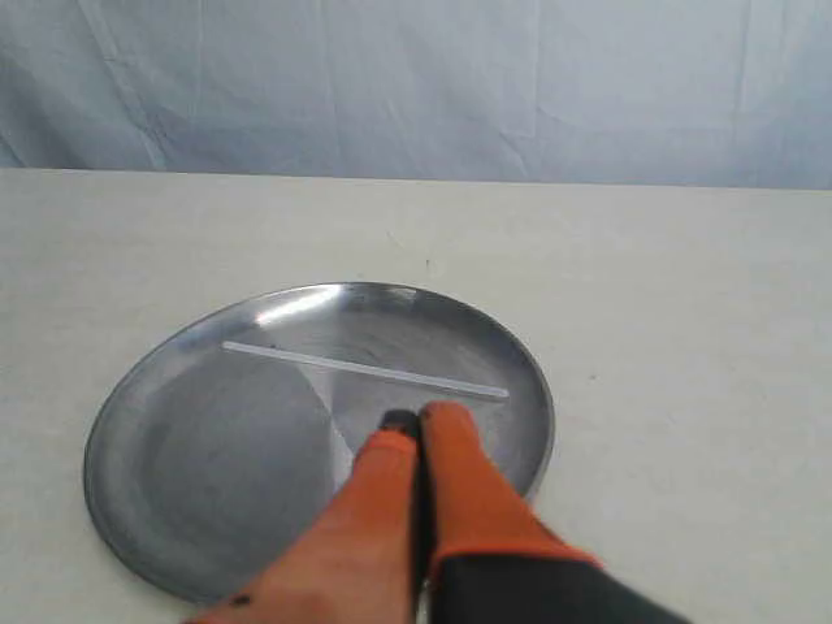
the plate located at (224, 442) depth (from camera):
368 mm
lateral correction for the plate:
left
